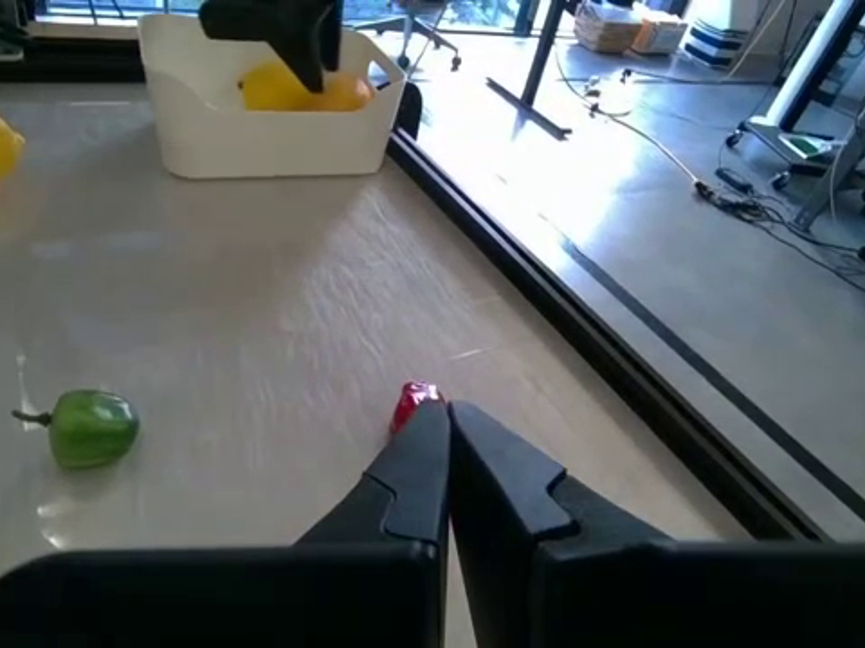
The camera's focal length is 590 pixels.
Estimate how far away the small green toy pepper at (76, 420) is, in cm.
25.4
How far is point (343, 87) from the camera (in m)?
0.498
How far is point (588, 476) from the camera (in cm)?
30.3
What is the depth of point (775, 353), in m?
1.906
